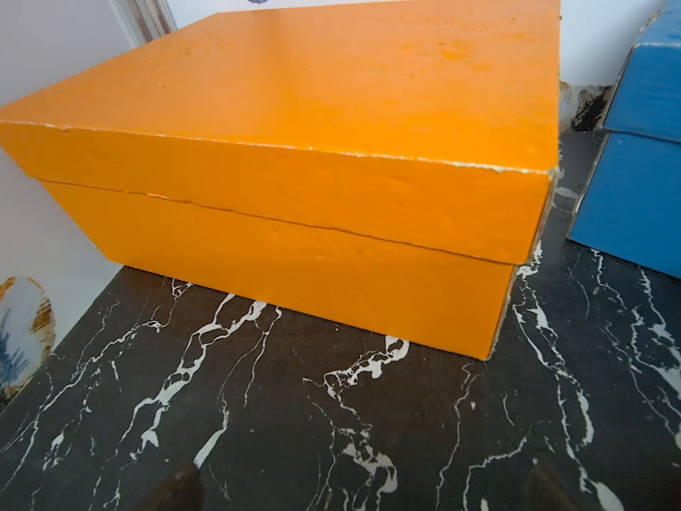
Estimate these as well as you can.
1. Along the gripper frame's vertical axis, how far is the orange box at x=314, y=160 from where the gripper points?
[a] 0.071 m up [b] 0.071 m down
a
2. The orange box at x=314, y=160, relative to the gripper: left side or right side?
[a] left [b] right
a
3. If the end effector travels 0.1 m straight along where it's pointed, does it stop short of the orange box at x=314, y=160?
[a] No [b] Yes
a
